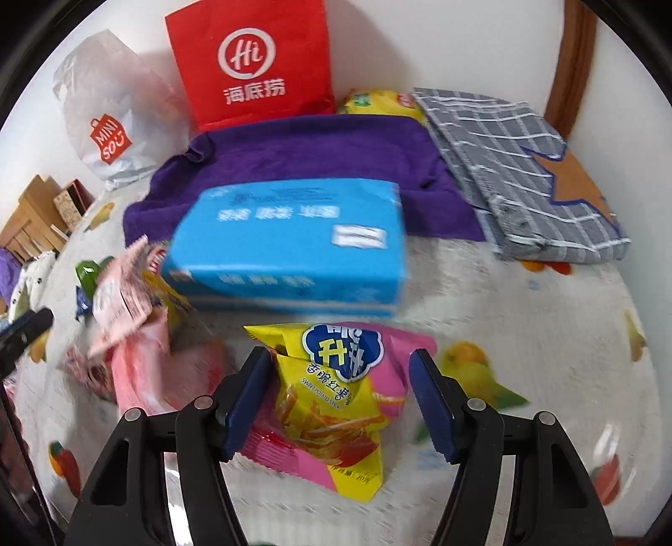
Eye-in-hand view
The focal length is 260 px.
what is distance of the grey checked cloth at (x=517, y=168) to the camera
(in inches)
The grey checked cloth at (x=517, y=168) sits about 9.7 inches away.

the depth at the yellow sweet-potato packet at (x=332, y=399)? (in inches)
Close to 3.7 inches.

Out of the blue box at (x=294, y=248) and the pink packet at (x=403, y=353), which is closer in?
The pink packet, I think.

